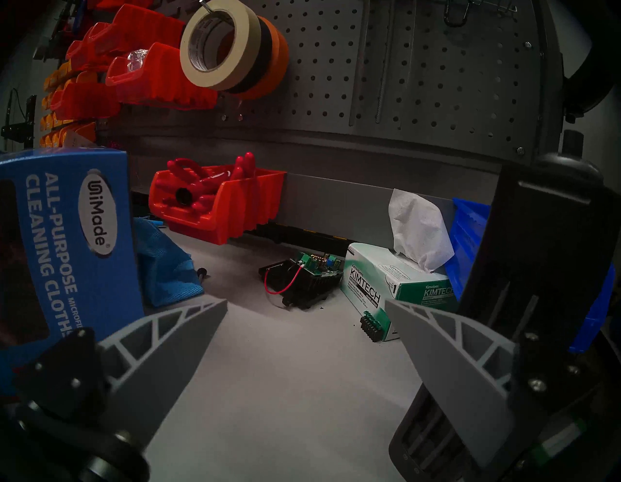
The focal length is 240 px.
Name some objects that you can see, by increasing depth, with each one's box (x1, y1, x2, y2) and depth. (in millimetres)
blue plastic bin: [445, 198, 615, 353]; 216 mm
green terminal block connector: [360, 311, 385, 342]; 257 mm
red plastic bin: [149, 165, 286, 245]; 265 mm
masking tape roll: [180, 0, 261, 90]; 266 mm
red plastic bin: [106, 43, 218, 110]; 274 mm
black tape roll: [225, 17, 272, 94]; 276 mm
green white tissue box: [341, 243, 457, 341]; 279 mm
orange tape roll: [234, 17, 289, 100]; 302 mm
blue cloth: [134, 218, 204, 307]; 314 mm

